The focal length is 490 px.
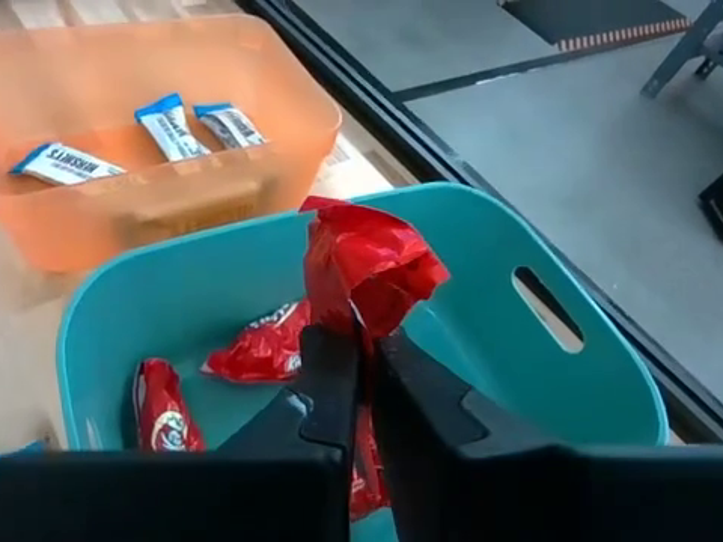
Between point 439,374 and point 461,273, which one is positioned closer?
point 439,374

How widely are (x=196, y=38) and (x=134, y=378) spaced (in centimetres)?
22.7

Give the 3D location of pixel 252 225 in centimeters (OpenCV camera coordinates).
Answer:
(-4.5, -1.9, 19.8)

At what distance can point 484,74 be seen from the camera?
229.9 cm

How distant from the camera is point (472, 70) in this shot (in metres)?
2.299

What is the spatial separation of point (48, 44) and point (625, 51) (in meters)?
3.240

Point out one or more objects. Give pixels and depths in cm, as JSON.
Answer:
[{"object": "teal basket", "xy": [598, 392], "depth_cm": 21.7}]

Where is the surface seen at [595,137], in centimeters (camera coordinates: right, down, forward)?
(100.1, -57.3, 218.1)

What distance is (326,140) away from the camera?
0.270m

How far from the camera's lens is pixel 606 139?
219.2 cm

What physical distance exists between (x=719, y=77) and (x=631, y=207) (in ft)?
5.198

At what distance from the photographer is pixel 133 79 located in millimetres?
309

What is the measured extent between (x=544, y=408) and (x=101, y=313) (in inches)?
7.82

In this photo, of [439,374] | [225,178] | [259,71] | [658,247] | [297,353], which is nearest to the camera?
[439,374]

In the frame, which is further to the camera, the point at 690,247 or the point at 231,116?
the point at 690,247

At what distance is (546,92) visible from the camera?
2.329m

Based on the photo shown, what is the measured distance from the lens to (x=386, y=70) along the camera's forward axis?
211.8 cm

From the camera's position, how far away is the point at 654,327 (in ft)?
5.201
